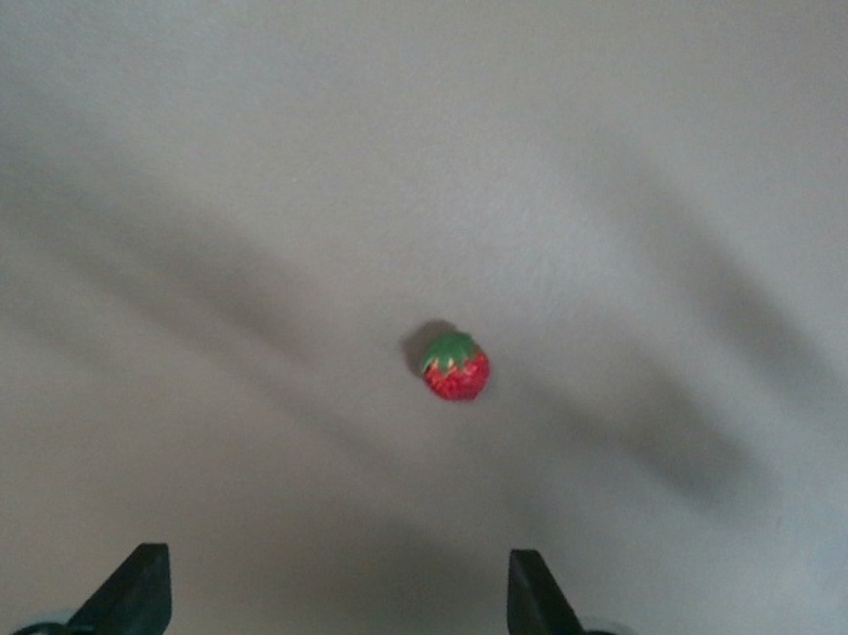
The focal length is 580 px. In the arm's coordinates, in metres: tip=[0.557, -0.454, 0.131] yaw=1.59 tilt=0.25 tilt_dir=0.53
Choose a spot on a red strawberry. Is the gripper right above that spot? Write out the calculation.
Red strawberry: pixel (455, 368)
Going straight down, the gripper lands at: (323, 412)
Error right in the image ≈ 0.063 m
Error up in the image ≈ 0.024 m
Image right, in the arm's axes = (cos(yaw), sin(yaw)) = (cos(1.59), sin(1.59)) = (-0.019, 1.000)
Image up, in the arm's axes = (-sin(yaw), cos(yaw)) = (-1.000, -0.019)
Move = error right × image right + error up × image up = 0.063 × (-0.019, 1.000) + 0.024 × (-1.000, -0.019) = (-0.025, 0.063) m
Goal = tip + move = (0.557, -0.454) + (-0.025, 0.063) = (0.532, -0.391) m
Distance to move = √((-0.025)² + 0.063²) = 0.068 m
Lined up (within 0.02 m)? 0.068 ≥ 0.02, so no
